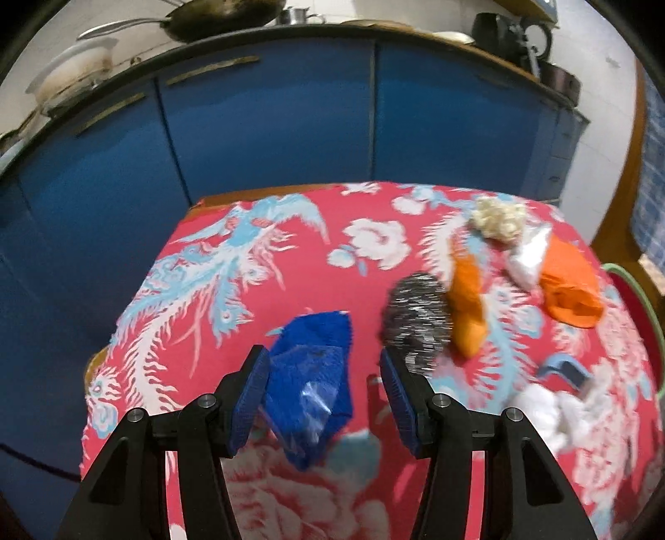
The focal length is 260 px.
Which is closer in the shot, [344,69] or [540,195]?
[344,69]

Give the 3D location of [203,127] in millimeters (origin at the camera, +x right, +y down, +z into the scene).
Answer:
(-210, -266, 338)

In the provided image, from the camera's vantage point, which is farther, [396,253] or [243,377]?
[396,253]

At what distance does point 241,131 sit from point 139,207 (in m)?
0.242

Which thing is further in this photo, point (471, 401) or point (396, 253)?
point (396, 253)

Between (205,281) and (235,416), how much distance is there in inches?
6.63

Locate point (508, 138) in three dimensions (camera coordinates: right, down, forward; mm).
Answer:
(560, -449, 547)

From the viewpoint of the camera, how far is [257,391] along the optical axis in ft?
0.319

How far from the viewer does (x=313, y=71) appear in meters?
0.329

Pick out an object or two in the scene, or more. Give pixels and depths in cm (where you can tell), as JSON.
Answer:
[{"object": "steel wool scourer", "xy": [418, 316], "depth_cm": 13.2}, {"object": "orange wad", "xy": [468, 316], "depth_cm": 13.1}, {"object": "red flowered tablecloth", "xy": [258, 265], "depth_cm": 22.2}, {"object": "white crumpled cloth", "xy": [549, 411]}, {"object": "crumpled blue wrapper", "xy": [312, 366], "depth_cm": 13.2}, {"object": "orange bag", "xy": [570, 286]}]

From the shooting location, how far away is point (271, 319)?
183mm

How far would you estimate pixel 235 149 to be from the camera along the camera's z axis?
1.282ft

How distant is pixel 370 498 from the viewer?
10.0 cm

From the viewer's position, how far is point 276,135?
0.400 meters

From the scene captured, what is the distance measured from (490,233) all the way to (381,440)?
0.215 m

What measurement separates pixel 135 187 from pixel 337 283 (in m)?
0.429

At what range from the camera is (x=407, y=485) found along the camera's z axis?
0.103 m

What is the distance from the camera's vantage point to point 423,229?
0.799 ft
